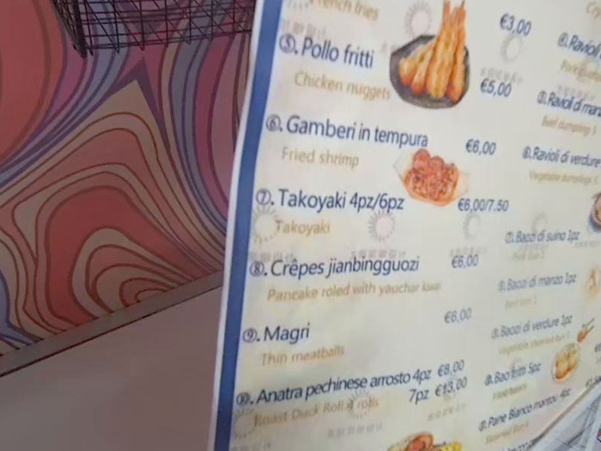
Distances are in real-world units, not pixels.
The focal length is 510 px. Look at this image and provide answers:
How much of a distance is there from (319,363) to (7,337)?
0.540 meters

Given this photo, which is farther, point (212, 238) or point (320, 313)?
point (212, 238)

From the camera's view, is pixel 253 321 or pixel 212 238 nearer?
pixel 253 321

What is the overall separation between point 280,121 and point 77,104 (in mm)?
410

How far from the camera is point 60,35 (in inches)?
16.98

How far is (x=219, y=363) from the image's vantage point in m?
0.130

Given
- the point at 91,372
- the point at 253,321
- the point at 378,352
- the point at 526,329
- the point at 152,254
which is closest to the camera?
the point at 253,321

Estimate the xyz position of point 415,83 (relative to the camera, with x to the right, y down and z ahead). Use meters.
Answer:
(0.031, -0.035, 0.133)

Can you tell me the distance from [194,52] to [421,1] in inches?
16.28

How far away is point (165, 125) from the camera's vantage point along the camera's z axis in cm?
53.1

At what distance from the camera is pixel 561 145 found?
16.5 centimetres

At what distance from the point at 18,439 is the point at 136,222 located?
226mm

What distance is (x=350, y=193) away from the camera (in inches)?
5.29

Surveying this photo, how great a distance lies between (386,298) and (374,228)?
2.2 centimetres

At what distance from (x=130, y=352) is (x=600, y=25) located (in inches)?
21.14

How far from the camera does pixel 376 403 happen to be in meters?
0.159

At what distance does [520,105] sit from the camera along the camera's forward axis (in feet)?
0.495

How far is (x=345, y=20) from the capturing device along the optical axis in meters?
0.119

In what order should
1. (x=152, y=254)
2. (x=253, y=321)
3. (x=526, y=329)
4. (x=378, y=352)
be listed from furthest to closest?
1. (x=152, y=254)
2. (x=526, y=329)
3. (x=378, y=352)
4. (x=253, y=321)

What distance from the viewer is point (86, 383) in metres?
0.541

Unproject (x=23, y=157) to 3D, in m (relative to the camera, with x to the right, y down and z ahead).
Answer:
(-0.247, -0.057, 0.472)

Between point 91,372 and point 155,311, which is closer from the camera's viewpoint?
point 91,372

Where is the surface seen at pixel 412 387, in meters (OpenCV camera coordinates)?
(0.037, 0.050, 0.166)
